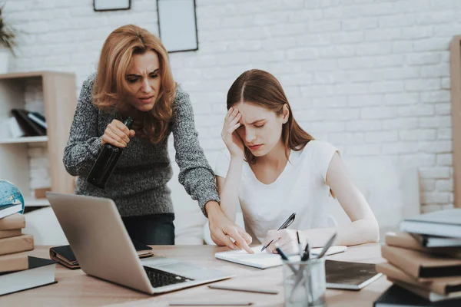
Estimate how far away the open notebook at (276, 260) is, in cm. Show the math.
Edge pixels: (215, 253), (335, 254)
True size ~ 30.2 cm
Apparent size = sqrt((335 - 215)**2 + (254 - 253)**2) = 120 px
Focal length ~ 490 px
Distance from the camera = focal length * true size / apparent size = 490 * 30.2 / 120 = 123.3 cm
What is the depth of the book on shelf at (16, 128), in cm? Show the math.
Edge pixels: (9, 117), (20, 137)
True size ~ 14.9 cm
Apparent size = sqrt((20 - 9)**2 + (137 - 117)**2) = 23 px
Distance from the camera = focal length * true size / apparent size = 490 * 14.9 / 23 = 317.4 cm
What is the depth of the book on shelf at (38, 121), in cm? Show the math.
Edge pixels: (27, 113), (47, 126)
True size ~ 15.2 cm
Apparent size = sqrt((47 - 27)**2 + (126 - 113)**2) = 24 px
Distance from the camera = focal length * true size / apparent size = 490 * 15.2 / 24 = 310.3 cm
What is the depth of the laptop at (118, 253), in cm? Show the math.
Edge pixels: (47, 193), (195, 286)
True size ~ 37.2 cm
Apparent size = sqrt((195 - 47)**2 + (286 - 193)**2) = 175 px
Distance from the camera = focal length * true size / apparent size = 490 * 37.2 / 175 = 104.2 cm
